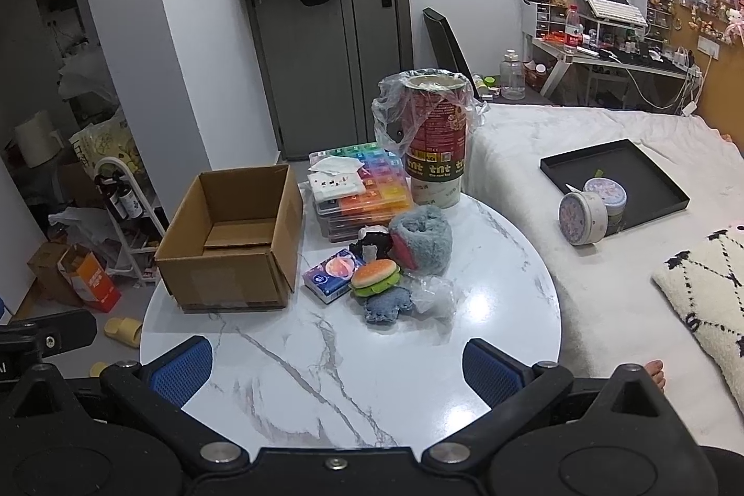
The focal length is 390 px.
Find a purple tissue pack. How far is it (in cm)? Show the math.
Position in the image: (328, 280)
Endpoints: (311, 291), (358, 262)
Size in the image = sqrt((358 - 311)^2 + (291 - 262)^2) = 55 px
Physical size ≈ 7.0 cm
Depth = focal length * physical size / size in the image = 390 * 7.0 / 55 = 49.6 cm
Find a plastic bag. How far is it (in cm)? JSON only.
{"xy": [394, 116], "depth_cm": 52.7}
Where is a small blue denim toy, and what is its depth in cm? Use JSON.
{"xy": [386, 306], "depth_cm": 44.9}
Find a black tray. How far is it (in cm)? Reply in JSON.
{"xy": [644, 178], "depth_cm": 94.7}
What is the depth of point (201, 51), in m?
1.133
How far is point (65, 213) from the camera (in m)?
1.431
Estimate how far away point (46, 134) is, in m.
1.560
